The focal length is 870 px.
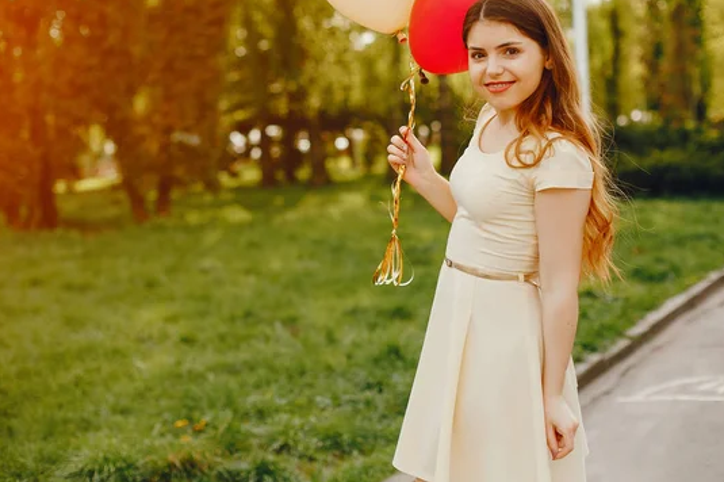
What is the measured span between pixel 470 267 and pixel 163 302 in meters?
7.01

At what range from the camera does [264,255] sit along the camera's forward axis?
11.9 metres

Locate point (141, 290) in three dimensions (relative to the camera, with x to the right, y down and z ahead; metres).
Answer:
(-2.48, 0.55, 9.78)

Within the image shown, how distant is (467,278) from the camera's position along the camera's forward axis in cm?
244

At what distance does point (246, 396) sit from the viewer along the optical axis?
552 cm

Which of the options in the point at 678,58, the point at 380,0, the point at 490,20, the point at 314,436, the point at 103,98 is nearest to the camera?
the point at 490,20

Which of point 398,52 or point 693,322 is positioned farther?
point 398,52

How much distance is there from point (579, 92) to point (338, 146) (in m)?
29.3

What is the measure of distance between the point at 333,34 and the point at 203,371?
1906 cm

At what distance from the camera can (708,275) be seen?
8709 millimetres

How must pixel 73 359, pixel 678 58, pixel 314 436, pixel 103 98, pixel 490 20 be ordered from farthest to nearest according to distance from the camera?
1. pixel 678 58
2. pixel 103 98
3. pixel 73 359
4. pixel 314 436
5. pixel 490 20

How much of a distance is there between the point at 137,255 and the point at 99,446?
324 inches

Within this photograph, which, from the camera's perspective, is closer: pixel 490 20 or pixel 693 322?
pixel 490 20

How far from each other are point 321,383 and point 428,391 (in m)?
3.22

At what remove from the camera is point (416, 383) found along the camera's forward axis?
8.50 ft

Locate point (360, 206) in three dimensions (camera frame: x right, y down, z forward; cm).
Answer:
(-3, -73, 1826)

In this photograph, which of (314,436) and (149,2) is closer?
(314,436)

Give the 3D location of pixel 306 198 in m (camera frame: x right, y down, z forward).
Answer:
(-1.37, -1.06, 21.53)

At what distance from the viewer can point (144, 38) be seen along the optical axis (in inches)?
653

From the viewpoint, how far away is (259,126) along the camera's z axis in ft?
89.3

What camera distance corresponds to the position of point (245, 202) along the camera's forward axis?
70.4 feet

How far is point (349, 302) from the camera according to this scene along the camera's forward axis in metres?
8.38

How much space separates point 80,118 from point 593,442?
13.4 m
